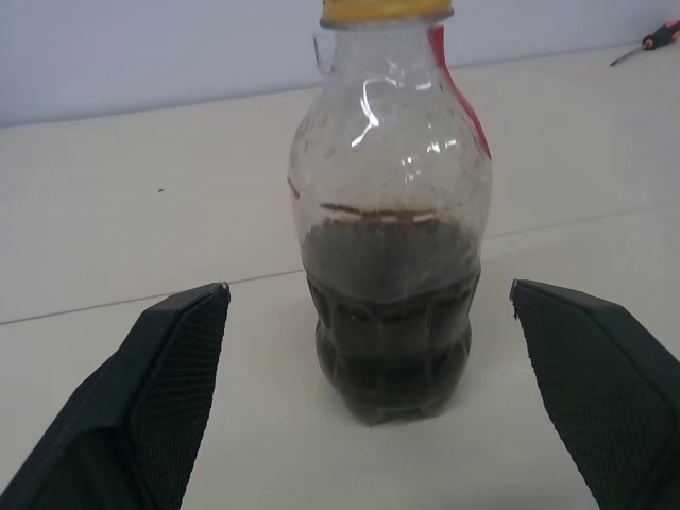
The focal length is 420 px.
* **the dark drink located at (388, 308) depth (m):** 0.14
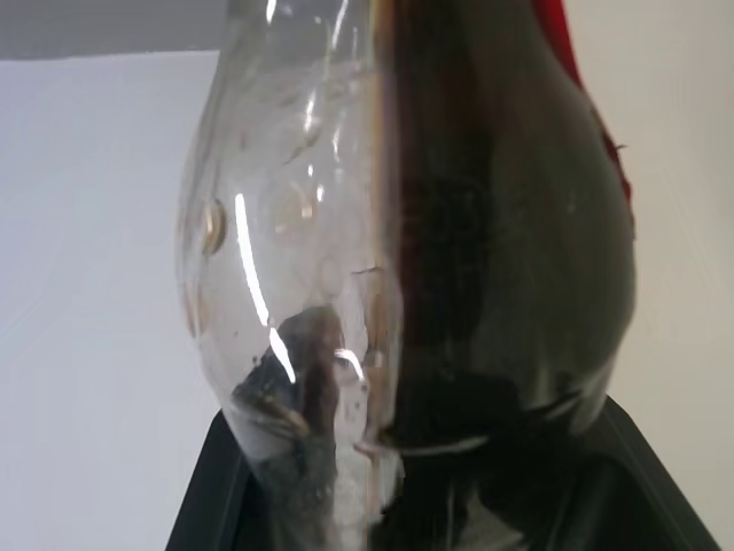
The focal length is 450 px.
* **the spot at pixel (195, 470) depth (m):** 0.06
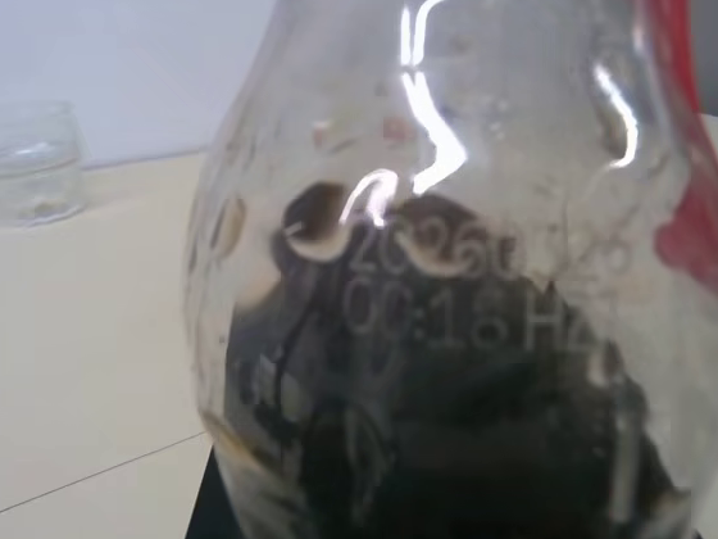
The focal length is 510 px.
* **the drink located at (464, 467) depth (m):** 0.07
